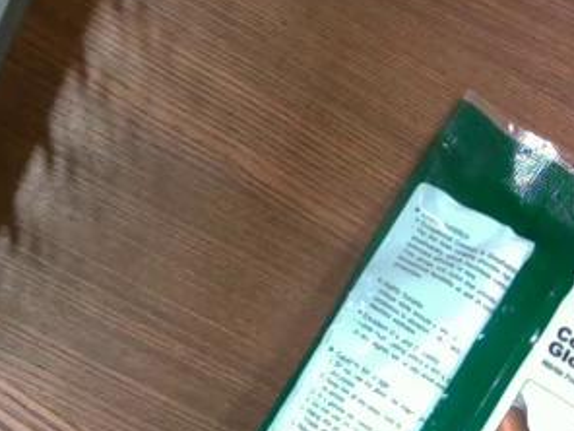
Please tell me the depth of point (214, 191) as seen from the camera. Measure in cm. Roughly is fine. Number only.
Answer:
26
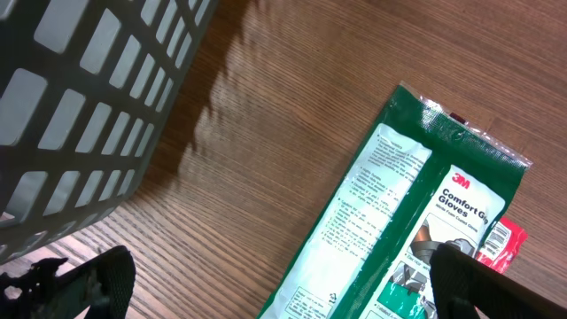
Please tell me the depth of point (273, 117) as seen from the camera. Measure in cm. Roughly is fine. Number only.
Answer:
26
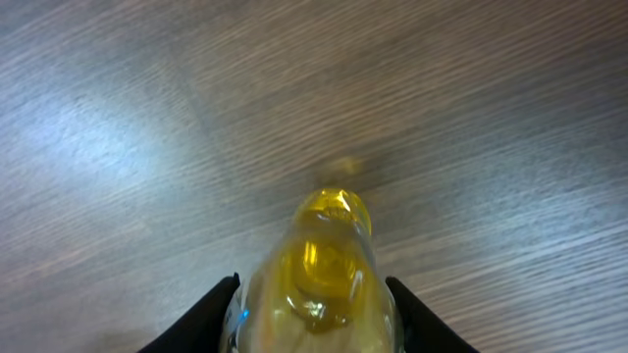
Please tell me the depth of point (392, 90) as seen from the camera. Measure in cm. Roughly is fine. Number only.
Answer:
19
